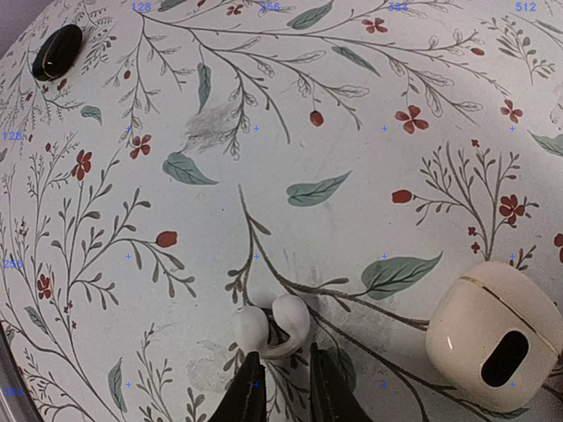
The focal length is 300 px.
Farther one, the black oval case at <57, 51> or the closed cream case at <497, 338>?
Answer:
The black oval case.
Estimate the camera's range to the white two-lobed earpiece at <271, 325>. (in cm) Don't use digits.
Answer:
Eleven centimetres.
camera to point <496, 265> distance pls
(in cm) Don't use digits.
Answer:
Eight centimetres.
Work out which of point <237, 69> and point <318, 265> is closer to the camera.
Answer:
Point <318, 265>.
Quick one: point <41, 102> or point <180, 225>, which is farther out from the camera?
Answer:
Point <41, 102>.
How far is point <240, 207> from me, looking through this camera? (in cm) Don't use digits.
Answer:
Twelve centimetres.
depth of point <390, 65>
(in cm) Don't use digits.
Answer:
Thirteen centimetres.
